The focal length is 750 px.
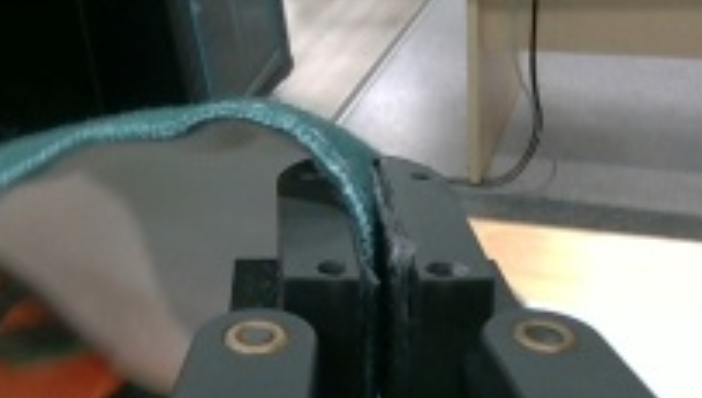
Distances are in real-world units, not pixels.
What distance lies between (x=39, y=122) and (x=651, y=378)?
4.935ft

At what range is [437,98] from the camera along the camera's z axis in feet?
7.034

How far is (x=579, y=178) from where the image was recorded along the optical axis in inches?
69.59

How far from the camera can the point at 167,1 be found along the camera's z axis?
1.537 m

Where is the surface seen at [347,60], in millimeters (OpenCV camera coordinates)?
(-15, -450, 2454)

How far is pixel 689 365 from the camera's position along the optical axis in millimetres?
367

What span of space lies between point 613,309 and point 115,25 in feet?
4.415

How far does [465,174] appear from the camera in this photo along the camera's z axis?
181.0cm

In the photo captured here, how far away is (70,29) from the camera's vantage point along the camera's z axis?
4.741ft

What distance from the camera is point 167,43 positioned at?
1.582m

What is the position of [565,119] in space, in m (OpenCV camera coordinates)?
(0.559, -0.209, 2.004)

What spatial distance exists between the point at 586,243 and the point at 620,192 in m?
1.310

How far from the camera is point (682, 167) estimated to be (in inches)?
69.24

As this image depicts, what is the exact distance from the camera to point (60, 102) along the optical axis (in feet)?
5.094

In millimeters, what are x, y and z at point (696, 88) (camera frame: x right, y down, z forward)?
(928, -298, 2068)
